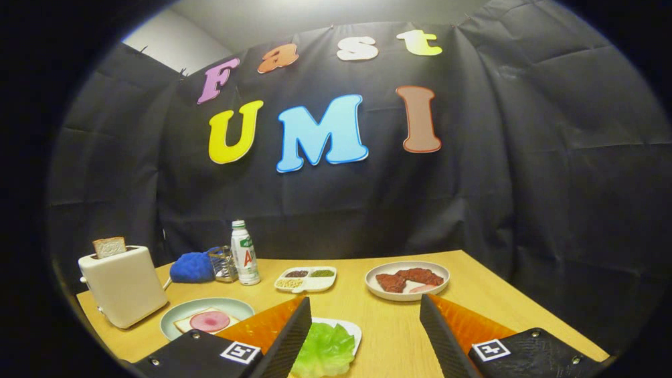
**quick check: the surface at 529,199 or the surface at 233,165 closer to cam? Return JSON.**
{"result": "surface at 529,199"}

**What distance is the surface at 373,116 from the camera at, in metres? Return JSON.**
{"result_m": 0.635}

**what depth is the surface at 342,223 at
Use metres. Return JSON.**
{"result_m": 0.630}

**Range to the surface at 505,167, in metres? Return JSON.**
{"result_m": 0.531}

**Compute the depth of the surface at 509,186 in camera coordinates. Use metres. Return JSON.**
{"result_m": 0.527}

